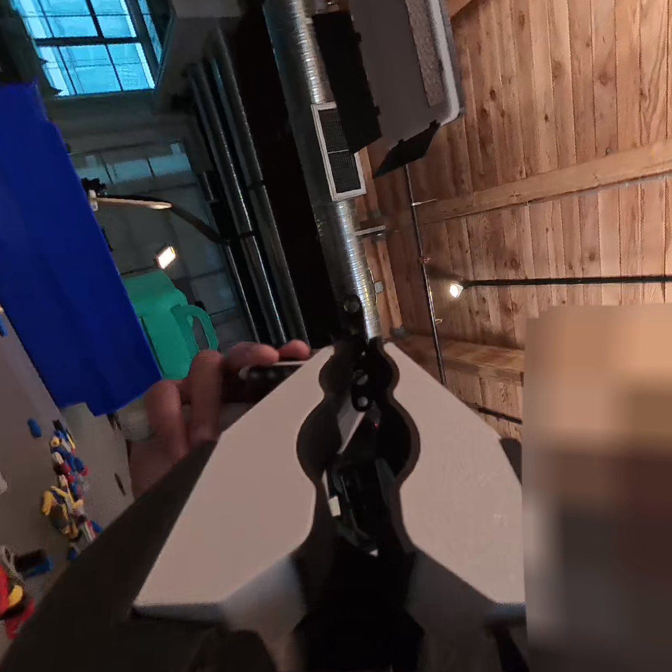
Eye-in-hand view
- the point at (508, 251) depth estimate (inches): 136
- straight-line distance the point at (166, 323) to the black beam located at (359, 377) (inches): 53
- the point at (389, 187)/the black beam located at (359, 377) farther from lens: point at (389, 187)
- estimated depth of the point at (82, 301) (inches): 18
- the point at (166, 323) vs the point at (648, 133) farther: point at (648, 133)
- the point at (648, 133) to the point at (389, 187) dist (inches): 95
